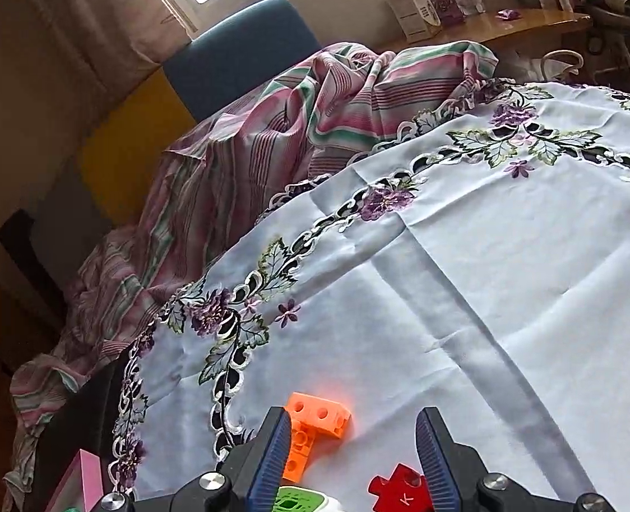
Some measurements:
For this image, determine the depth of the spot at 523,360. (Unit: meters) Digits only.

0.17

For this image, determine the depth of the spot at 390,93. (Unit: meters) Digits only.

0.44

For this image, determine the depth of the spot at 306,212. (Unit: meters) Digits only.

0.42

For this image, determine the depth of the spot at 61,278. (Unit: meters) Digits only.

0.96

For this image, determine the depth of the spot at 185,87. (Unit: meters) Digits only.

0.80

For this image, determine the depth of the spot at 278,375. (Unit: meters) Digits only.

0.27

